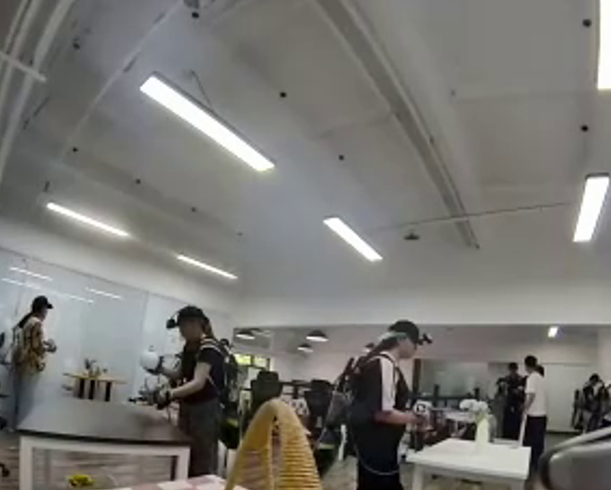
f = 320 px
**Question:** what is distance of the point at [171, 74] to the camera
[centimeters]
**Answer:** approximately 297.5 cm

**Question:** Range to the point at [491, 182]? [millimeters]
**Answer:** approximately 3404 mm

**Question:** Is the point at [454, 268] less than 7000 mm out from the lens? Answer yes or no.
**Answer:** yes

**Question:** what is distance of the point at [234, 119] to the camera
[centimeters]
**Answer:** approximately 348.6 cm

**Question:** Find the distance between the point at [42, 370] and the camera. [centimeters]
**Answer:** approximately 377.8 cm

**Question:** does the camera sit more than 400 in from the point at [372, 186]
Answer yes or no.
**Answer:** no

